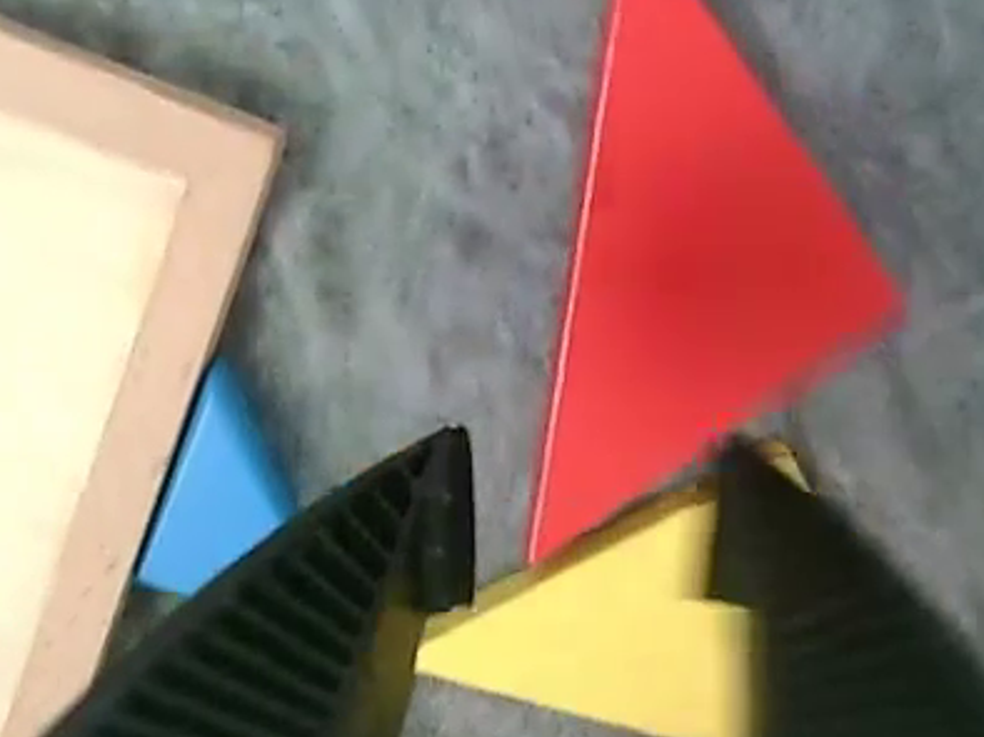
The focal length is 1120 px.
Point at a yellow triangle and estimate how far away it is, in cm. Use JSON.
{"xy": [600, 630], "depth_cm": 17.7}
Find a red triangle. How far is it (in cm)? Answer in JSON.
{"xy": [700, 246], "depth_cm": 16.5}
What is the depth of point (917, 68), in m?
0.17
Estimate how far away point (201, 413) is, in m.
0.16
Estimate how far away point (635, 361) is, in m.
0.17
